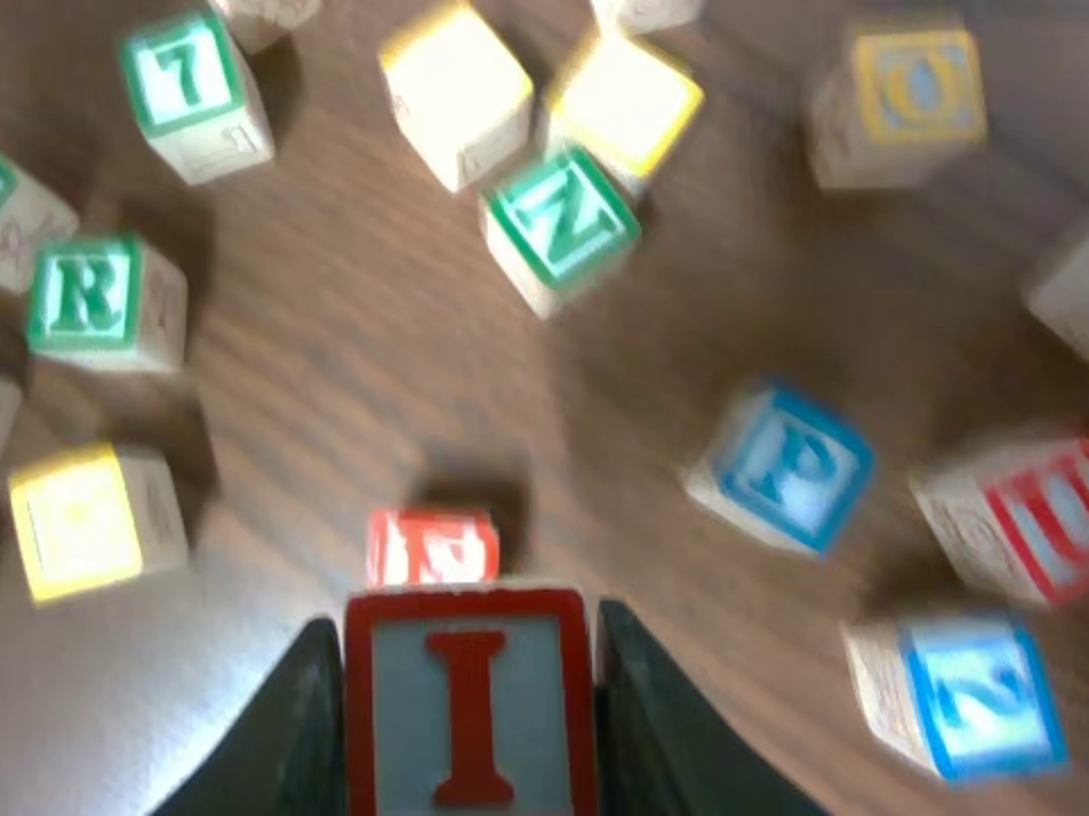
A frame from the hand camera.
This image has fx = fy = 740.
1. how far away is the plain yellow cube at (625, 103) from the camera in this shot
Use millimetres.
190 millimetres
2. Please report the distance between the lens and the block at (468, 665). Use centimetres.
8.4 centimetres
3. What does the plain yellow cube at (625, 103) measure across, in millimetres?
35 millimetres
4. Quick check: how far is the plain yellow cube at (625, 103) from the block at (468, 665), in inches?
6.2 inches
